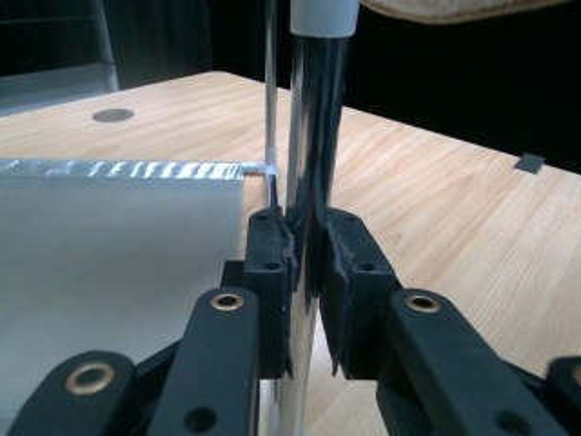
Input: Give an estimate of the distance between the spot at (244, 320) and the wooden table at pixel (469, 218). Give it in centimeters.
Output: approximately 31.2 cm
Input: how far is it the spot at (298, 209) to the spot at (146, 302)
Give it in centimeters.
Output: approximately 17.3 cm
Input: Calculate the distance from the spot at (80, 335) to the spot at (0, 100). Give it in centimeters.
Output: approximately 172.0 cm
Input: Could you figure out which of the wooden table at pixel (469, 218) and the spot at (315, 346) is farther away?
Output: the wooden table at pixel (469, 218)
